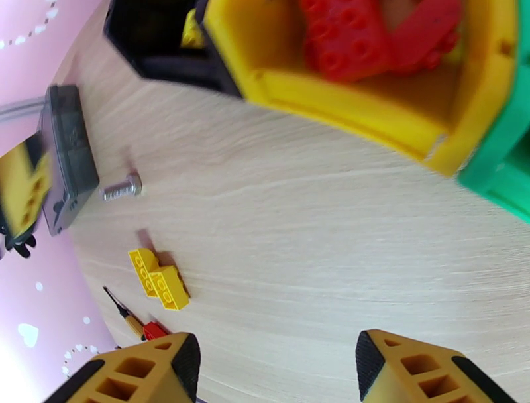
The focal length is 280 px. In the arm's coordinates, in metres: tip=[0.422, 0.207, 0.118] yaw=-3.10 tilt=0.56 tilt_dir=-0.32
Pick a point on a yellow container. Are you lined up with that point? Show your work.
Yellow container: pixel (391, 118)
Going straight down, the gripper lands at: (359, 241)
Offset right in the picture ≈ 0.021 m
Offset up in the picture ≈ 0.078 m
Picture right, in the arm's axes = (cos(yaw), sin(yaw)) = (cos(-3.10), sin(-3.10)) = (-0.999, -0.042)
Picture up, in the arm's axes = (-sin(yaw), cos(yaw)) = (0.042, -0.999)
Move = offset right × picture right + offset up × picture up = 0.021 × (-0.999, -0.042) + 0.078 × (0.042, -0.999) = (-0.018, -0.079) m
Target = tip + move = (0.422, 0.207) + (-0.018, -0.079) = (0.404, 0.128) m
Length of the move = √((-0.018)² + (-0.079)²) = 0.081 m
Lined up (within 0.02 m)? 0.081 ≥ 0.02, so no
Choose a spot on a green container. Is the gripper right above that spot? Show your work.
Green container: pixel (497, 171)
Going straight down, the gripper lands at: (359, 241)
Offset right in the picture ≈ 0.073 m
Offset up in the picture ≈ 0.062 m
Picture right, in the arm's axes = (cos(yaw), sin(yaw)) = (cos(-3.10), sin(-3.10)) = (-0.999, -0.042)
Picture up, in the arm's axes = (-sin(yaw), cos(yaw)) = (0.042, -0.999)
Move = offset right × picture right + offset up × picture up = 0.073 × (-0.999, -0.042) + 0.062 × (0.042, -0.999) = (-0.070, -0.065) m
Target = tip + move = (0.422, 0.207) + (-0.070, -0.065) = (0.352, 0.142) m
Length of the move = √((-0.070)² + (-0.065)²) = 0.096 m
Lined up (within 0.02 m)? 0.096 ≥ 0.02, so no
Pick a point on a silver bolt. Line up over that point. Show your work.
Silver bolt: pixel (131, 186)
Going straight down, the gripper lands at: (359, 241)
Offset right in the picture ≈ -0.243 m
Offset up in the picture ≈ 0.016 m
Picture right, in the arm's axes = (cos(yaw), sin(yaw)) = (cos(-3.10), sin(-3.10)) = (-0.999, -0.042)
Picture up, in the arm's axes = (-sin(yaw), cos(yaw)) = (0.042, -0.999)
Move = offset right × picture right + offset up × picture up = -0.243 × (-0.999, -0.042) + 0.016 × (0.042, -0.999) = (0.243, -0.006) m
Target = tip + move = (0.422, 0.207) + (0.243, -0.006) = (0.665, 0.201) m
Length of the move = √(0.243² + (-0.006)²) = 0.243 m
Lined up already (within 0.02 m)? 0.243 ≥ 0.02, so no
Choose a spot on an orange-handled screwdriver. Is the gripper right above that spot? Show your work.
Orange-handled screwdriver: pixel (131, 321)
Going straight down, the gripper lands at: (359, 241)
Offset right in the picture ≈ -0.358 m
Offset up in the picture ≈ -0.237 m
Picture right, in the arm's axes = (cos(yaw), sin(yaw)) = (cos(-3.10), sin(-3.10)) = (-0.999, -0.042)
Picture up, in the arm's axes = (-sin(yaw), cos(yaw)) = (0.042, -0.999)
Move = offset right × picture right + offset up × picture up = -0.358 × (-0.999, -0.042) + (-0.237) × (0.042, -0.999) = (0.348, 0.252) m
Target = tip + move = (0.422, 0.207) + (0.348, 0.252) = (0.770, 0.459) m
Length of the move = √(0.348² + 0.252²) = 0.430 m
Lined up (within 0.02 m)? 0.430 ≥ 0.02, so no
